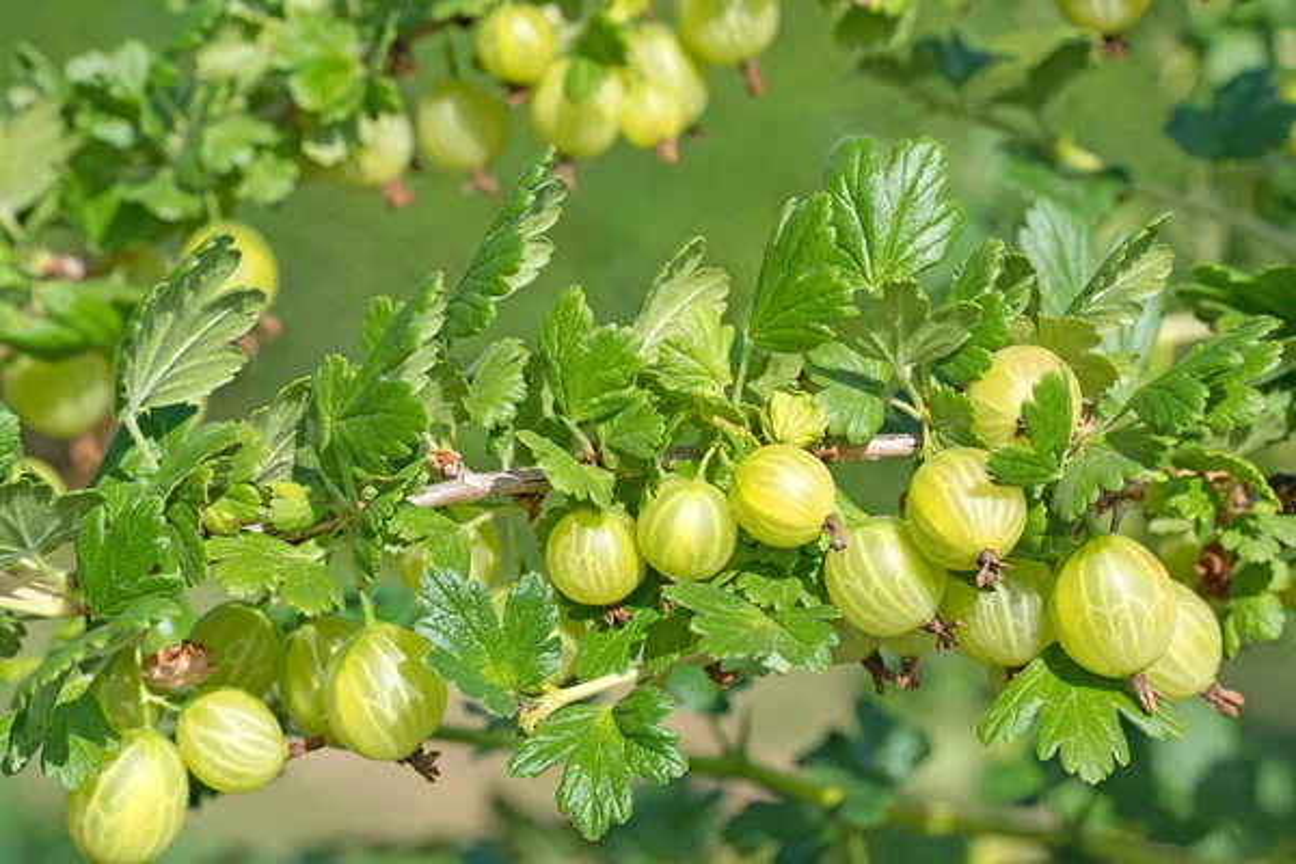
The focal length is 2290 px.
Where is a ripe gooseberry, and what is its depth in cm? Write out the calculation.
Pixel: (1113, 608)
Edges: (1100, 536), (1126, 675)
Size in pixels = sqrt((1126 - 1100)^2 + (675 - 536)^2) = 141 px
True size: about 1.9 cm
Depth = focal length * true size / size in pixels = 2290 * 1.9 / 141 = 30.9 cm
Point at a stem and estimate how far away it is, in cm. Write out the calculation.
Pixel: (571, 696)
Edges: (519, 720), (638, 670)
Size in pixels = sqrt((638 - 519)^2 + (720 - 670)^2) = 129 px
True size: about 1.8 cm
Depth = focal length * true size / size in pixels = 2290 * 1.8 / 129 = 32.0 cm
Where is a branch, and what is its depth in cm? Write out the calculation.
Pixel: (536, 478)
Edges: (407, 500), (916, 443)
Size in pixels = sqrt((916 - 407)^2 + (500 - 443)^2) = 512 px
True size: about 7.1 cm
Depth = focal length * true size / size in pixels = 2290 * 7.1 / 512 = 31.8 cm
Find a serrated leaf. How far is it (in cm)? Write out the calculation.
Pixel: (1072, 716)
Edges: (994, 700), (1182, 733)
Size in pixels = sqrt((1182 - 994)^2 + (733 - 700)^2) = 191 px
True size: about 2.6 cm
Depth = focal length * true size / size in pixels = 2290 * 2.6 / 191 = 31.2 cm
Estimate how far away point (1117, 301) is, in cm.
32.8
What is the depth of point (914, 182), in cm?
31.9
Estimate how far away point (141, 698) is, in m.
0.33
